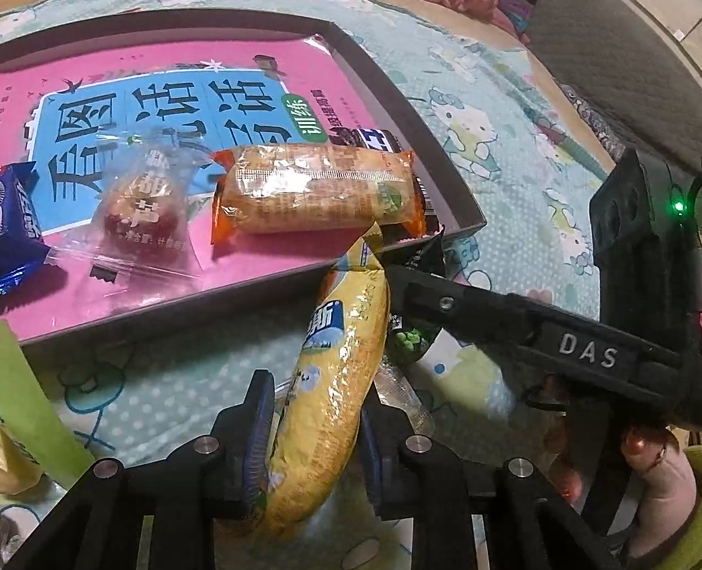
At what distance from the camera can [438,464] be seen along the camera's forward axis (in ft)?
0.232

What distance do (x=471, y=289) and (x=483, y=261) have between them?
4.38 inches

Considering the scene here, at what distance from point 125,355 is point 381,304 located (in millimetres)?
99

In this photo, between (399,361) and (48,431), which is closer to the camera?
(48,431)

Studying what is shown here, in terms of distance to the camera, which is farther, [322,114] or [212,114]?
[322,114]

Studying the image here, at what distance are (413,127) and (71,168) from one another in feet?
0.687

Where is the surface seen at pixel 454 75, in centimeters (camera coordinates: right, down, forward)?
(13.6, -25.8, 34.8)

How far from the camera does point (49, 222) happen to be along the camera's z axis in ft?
0.338

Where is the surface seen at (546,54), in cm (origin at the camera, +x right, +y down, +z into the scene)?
(88.5, -99.4, 103.2)

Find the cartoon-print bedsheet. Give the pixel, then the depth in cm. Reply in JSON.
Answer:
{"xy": [474, 100], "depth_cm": 33.4}

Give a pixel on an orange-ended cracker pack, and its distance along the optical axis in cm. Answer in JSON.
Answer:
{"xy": [314, 188], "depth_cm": 13.8}

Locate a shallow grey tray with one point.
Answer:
(407,100)

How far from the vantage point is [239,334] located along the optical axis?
131 mm

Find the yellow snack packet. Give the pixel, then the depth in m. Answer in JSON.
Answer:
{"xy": [342, 389], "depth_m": 0.104}

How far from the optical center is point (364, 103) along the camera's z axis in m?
0.231

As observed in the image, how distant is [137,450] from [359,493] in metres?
0.093

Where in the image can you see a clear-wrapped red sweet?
(139,204)

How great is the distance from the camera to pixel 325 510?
118 mm

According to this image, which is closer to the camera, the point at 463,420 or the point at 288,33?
the point at 463,420

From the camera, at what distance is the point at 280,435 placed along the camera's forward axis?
9.9 centimetres

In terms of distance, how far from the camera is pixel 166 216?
104mm

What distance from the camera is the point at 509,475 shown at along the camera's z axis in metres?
0.065
